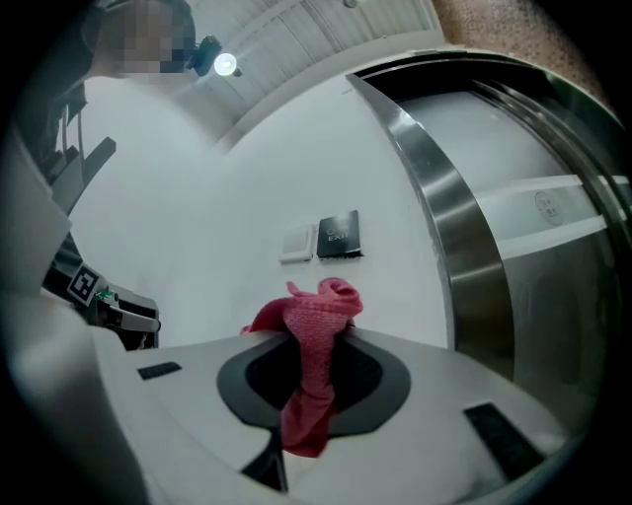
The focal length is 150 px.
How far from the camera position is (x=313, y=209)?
0.348 meters

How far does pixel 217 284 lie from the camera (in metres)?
0.449

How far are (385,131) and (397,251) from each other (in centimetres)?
36.5

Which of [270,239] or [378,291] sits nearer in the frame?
[378,291]

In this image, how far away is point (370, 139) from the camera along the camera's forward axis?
0.355 metres

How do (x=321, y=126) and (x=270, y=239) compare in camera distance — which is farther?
(x=321, y=126)

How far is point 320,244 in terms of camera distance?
28.3 centimetres

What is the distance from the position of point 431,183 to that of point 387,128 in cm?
23.8

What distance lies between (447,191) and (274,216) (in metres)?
0.408

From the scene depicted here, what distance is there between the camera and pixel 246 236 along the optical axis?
18.35 inches

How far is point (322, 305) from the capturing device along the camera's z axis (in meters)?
0.081

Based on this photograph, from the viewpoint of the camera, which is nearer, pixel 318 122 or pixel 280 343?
pixel 280 343

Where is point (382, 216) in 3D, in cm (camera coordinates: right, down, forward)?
(11.8, -5.9, 25.0)

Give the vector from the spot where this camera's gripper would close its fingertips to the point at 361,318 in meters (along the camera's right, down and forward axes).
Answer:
(0.073, 0.048, 0.095)

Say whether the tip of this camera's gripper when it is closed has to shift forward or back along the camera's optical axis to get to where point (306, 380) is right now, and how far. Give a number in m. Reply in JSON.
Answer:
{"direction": "back", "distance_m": 0.025}

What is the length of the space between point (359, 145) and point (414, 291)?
1.321 ft

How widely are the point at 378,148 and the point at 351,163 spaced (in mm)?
83

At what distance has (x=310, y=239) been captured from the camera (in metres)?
0.305

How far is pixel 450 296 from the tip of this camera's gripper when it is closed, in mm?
171

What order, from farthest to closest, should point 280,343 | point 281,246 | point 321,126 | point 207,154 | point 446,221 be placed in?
point 207,154, point 321,126, point 281,246, point 446,221, point 280,343

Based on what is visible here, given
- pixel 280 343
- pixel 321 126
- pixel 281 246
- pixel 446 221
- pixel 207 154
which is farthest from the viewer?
pixel 207 154

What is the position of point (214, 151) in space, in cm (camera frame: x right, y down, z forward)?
(-231.9, -223.6, 263.7)

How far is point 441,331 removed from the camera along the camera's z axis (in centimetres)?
13.9

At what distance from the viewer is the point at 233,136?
305.8 centimetres

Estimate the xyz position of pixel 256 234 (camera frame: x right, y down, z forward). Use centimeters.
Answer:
(-18.5, -4.6, 43.6)

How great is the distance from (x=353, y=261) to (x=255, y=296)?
24.2 cm

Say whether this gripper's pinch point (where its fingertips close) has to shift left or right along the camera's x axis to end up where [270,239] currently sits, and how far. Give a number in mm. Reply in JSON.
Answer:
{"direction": "left", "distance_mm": 118}
